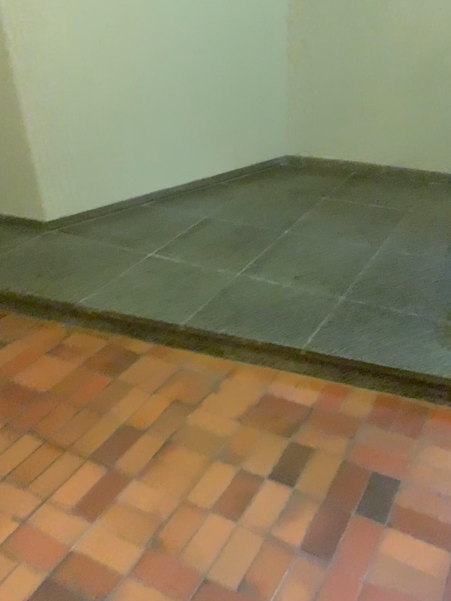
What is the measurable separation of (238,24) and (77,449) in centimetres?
291

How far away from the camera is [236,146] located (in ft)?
13.6

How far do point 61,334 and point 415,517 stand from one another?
1762 millimetres

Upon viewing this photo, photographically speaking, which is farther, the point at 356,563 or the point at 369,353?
the point at 369,353

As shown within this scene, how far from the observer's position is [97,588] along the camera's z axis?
1.64 m

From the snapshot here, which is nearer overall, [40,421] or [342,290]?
[40,421]

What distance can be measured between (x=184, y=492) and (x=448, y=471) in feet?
2.93

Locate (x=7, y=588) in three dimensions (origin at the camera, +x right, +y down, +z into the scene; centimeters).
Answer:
(-62, 82, 166)

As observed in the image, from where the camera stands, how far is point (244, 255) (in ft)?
10.1

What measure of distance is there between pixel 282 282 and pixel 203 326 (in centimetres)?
50

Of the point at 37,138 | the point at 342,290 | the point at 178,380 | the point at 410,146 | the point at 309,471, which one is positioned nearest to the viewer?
the point at 309,471

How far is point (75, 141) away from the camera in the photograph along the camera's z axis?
133 inches

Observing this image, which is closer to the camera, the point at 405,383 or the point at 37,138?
the point at 405,383

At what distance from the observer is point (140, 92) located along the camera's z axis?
3519mm

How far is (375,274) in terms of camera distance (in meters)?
2.85

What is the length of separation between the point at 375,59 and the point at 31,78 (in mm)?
2142

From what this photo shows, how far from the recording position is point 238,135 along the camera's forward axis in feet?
13.5

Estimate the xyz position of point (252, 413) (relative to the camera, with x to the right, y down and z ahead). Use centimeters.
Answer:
(11, 44, 225)

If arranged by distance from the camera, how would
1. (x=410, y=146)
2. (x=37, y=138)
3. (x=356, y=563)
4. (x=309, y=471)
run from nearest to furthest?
1. (x=356, y=563)
2. (x=309, y=471)
3. (x=37, y=138)
4. (x=410, y=146)

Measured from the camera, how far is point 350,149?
4.15 metres

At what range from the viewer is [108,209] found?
3683 millimetres

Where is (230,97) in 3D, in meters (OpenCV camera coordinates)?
(0.04, -1.37, 3.95)

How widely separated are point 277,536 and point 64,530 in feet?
2.18
